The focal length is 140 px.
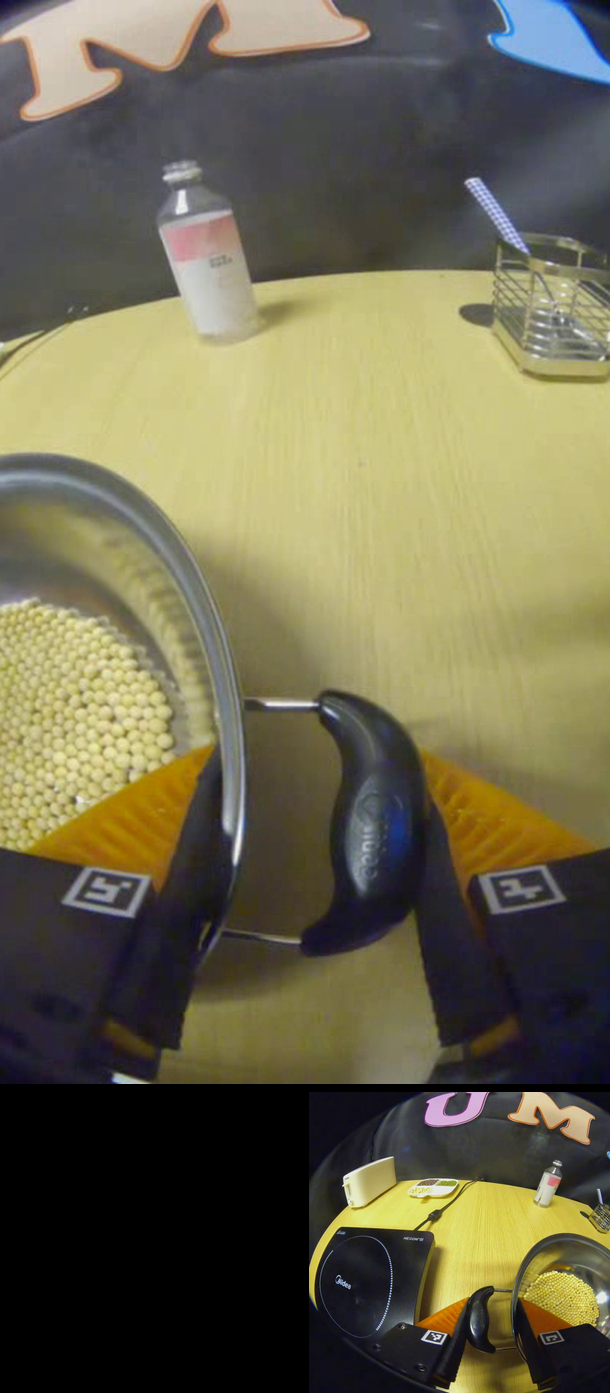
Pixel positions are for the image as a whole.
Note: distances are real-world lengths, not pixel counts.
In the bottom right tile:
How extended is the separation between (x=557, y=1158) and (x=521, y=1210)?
32.0cm

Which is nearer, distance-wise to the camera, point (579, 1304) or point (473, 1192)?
point (579, 1304)

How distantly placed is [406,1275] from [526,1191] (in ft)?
1.63

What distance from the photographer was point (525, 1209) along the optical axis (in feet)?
1.09

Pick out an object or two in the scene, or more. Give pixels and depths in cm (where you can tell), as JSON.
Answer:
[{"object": "wire holder", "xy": [603, 1216]}, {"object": "black power cord", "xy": [444, 1206]}, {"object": "round wooden table", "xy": [486, 1230], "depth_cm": 27.0}, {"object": "black cloth wall", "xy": [494, 1150], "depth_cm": 38.0}, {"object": "cream toaster", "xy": [369, 1181]}, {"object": "clear bottle", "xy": [548, 1184]}]

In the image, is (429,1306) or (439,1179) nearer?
(429,1306)

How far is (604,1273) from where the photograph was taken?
0.13 m

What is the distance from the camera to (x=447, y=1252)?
231 mm

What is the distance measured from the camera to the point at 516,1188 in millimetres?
443

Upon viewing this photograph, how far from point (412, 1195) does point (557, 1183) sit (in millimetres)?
443

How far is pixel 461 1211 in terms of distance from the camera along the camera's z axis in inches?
12.73

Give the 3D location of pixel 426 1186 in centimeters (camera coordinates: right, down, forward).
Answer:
(-12.2, -21.2, 41.2)

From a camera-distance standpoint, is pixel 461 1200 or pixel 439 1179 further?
pixel 439 1179

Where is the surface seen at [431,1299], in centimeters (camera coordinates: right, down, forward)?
(-4.4, 8.9, 17.1)

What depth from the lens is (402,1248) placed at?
0.558ft

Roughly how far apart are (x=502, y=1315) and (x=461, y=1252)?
13.3 cm

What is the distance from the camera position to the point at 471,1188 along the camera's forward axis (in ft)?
1.42

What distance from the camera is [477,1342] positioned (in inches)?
2.98
